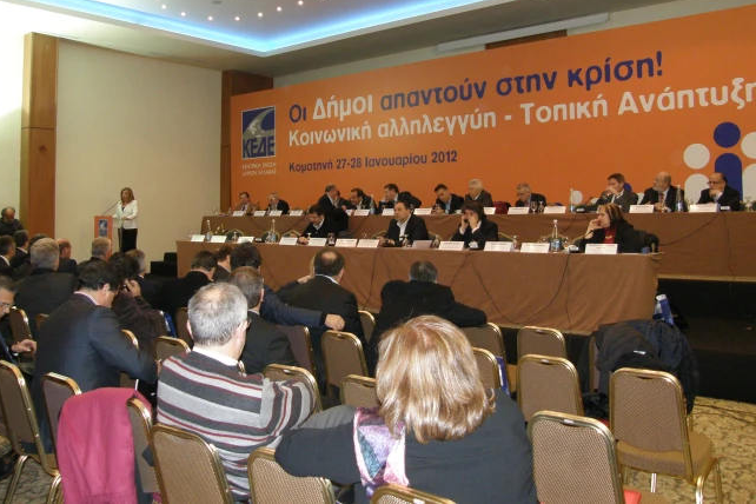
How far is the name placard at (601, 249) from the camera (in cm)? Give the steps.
Opposite edges: (584, 249), (617, 249)
Physical span ~ 24.9 cm
Span in the image = 617 - 584 = 33 px
Focal length ~ 650 px
Depth = focal length * physical span / span in the image = 650 * 24.9 / 33 = 490.5 cm
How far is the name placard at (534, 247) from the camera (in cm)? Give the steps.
Opposite edges: (519, 248), (549, 248)
Physical span ~ 24.5 cm
Span in the image = 549 - 519 = 30 px
Depth = focal length * physical span / span in the image = 650 * 24.5 / 30 = 530.8 cm
